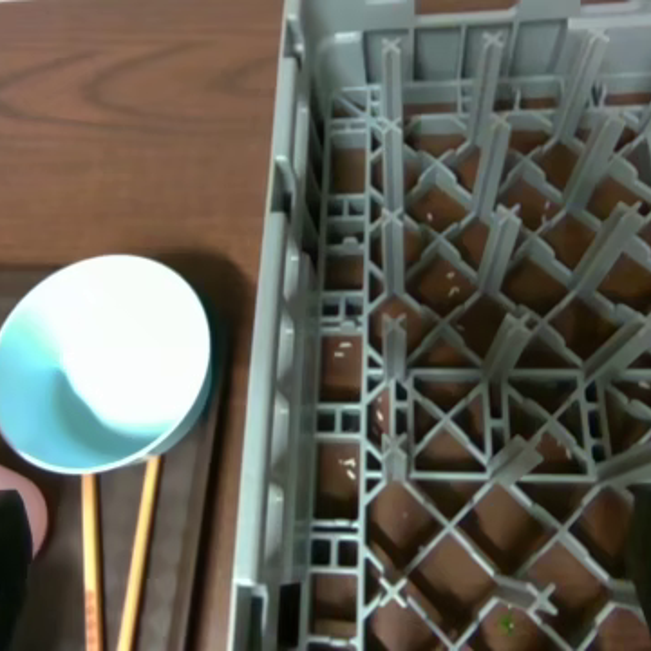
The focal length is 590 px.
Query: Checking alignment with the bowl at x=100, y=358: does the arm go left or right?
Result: Left.
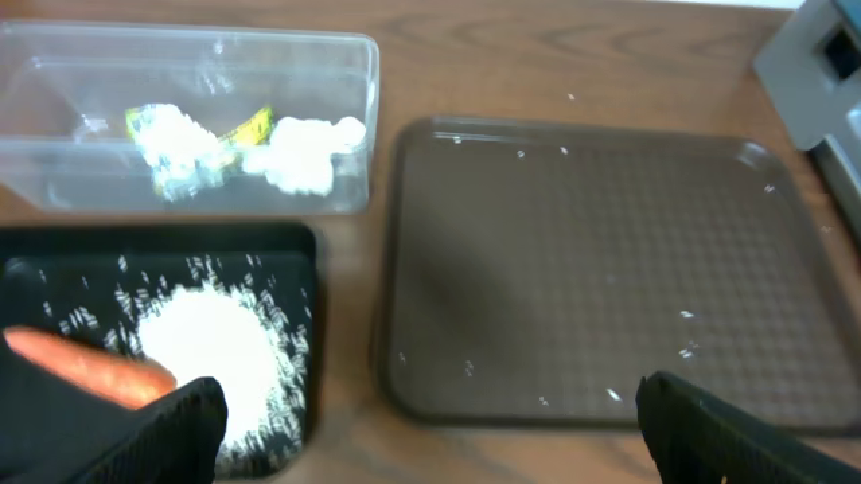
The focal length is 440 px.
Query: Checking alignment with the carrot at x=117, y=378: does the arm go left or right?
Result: Left.
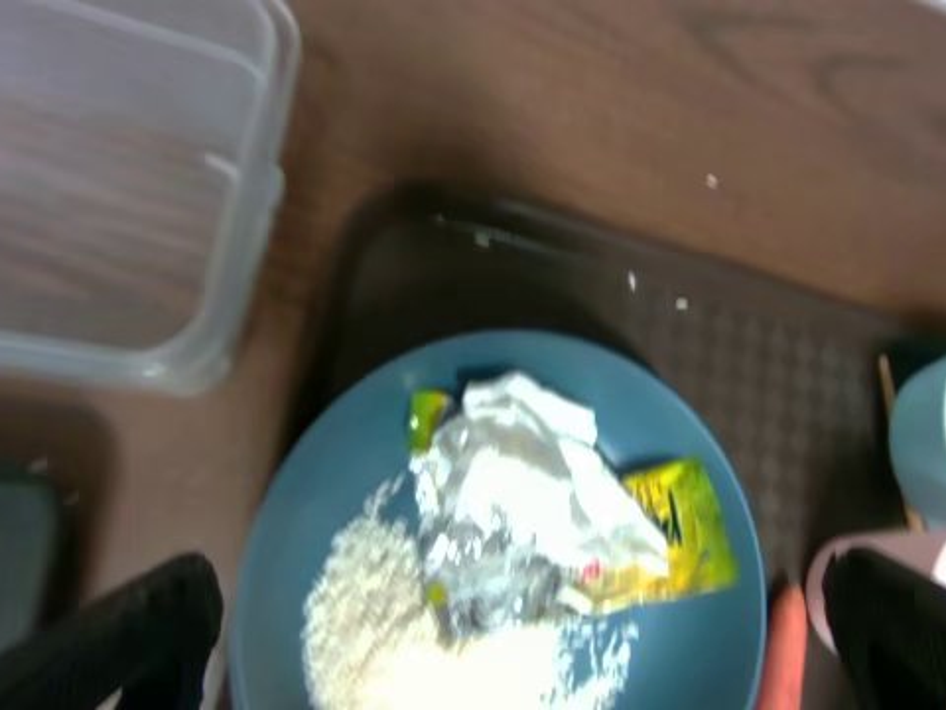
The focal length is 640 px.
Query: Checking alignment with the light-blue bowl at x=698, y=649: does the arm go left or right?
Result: Right.
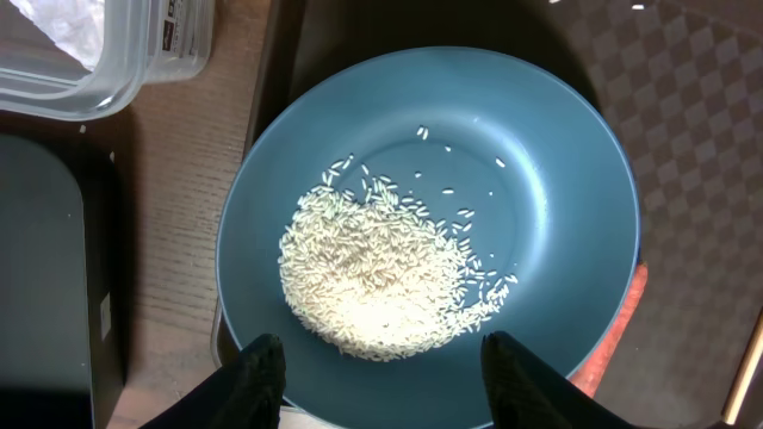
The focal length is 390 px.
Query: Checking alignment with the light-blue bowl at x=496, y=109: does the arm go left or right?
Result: Right.
